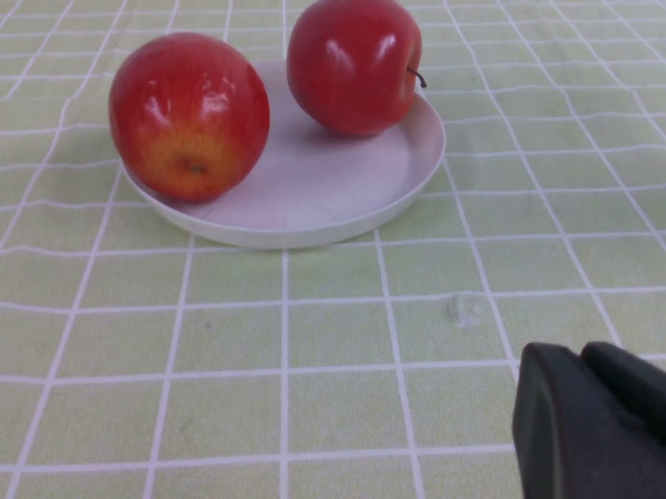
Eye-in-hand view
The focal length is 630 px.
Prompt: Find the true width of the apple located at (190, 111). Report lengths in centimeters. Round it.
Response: 8 cm

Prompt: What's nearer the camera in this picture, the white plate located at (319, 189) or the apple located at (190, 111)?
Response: the apple

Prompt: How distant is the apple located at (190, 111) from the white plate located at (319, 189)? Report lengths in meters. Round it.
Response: 0.09 m

